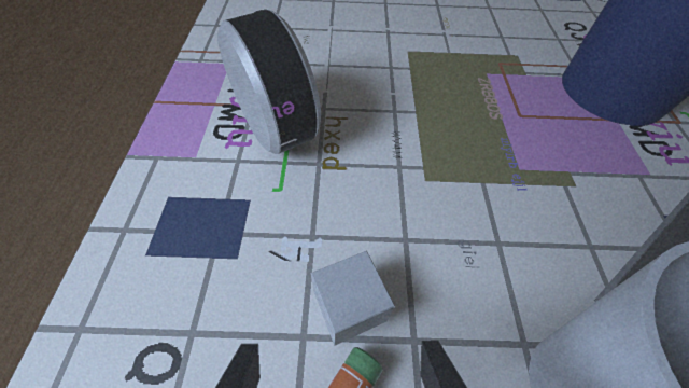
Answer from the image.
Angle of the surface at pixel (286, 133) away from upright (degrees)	3
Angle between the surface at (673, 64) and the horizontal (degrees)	89
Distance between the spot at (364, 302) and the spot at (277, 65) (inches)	5.1
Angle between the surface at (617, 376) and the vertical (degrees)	7
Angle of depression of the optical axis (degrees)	56
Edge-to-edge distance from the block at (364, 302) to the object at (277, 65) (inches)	3.2
